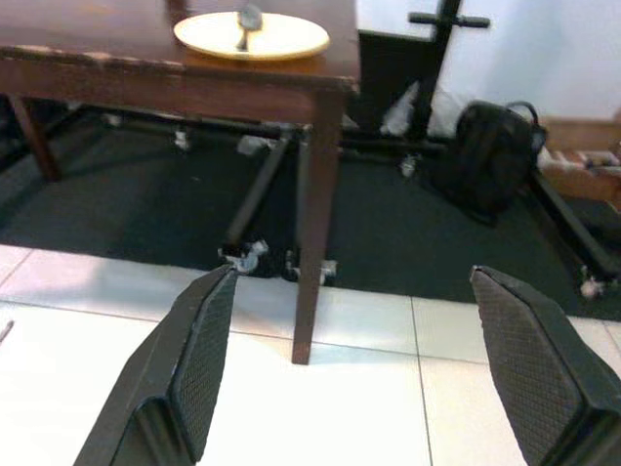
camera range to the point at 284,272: 106 centimeters
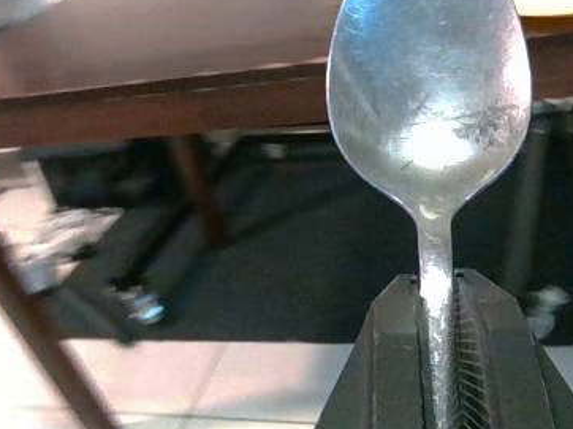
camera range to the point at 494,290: 9 centimeters
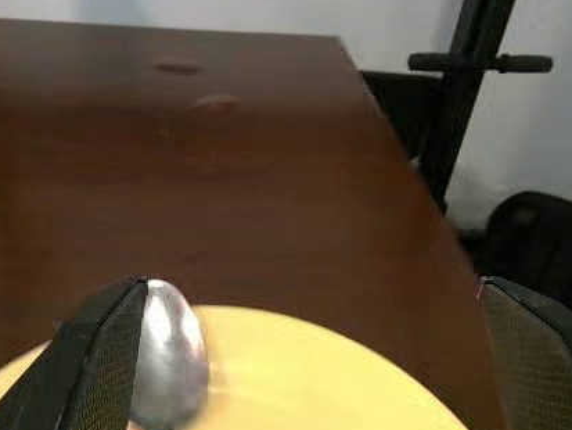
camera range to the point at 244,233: 31 centimeters
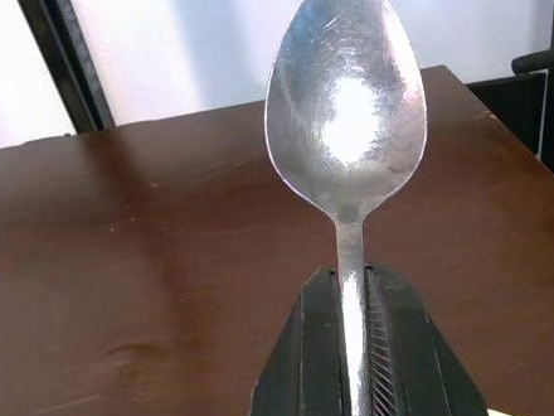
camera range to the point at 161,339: 31 centimeters
